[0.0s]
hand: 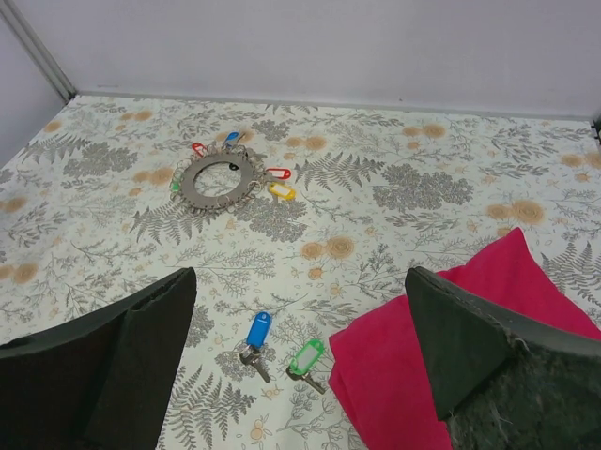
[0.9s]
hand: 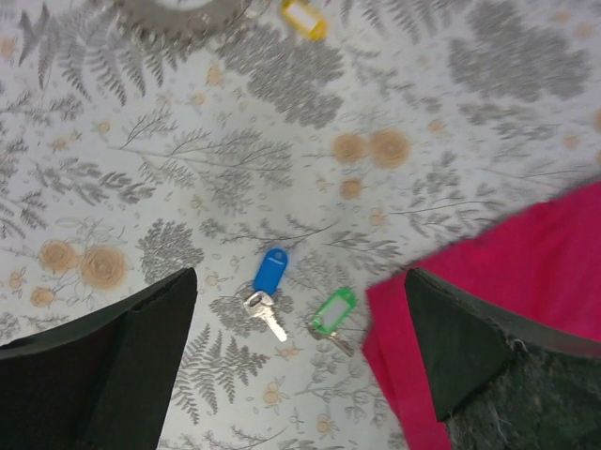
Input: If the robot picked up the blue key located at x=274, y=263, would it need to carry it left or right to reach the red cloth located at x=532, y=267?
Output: Right.
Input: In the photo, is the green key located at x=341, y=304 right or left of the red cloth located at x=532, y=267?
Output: Left.
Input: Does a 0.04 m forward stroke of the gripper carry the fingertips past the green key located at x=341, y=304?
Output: No.
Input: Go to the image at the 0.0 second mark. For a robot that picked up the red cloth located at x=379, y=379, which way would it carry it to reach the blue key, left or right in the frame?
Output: Left.
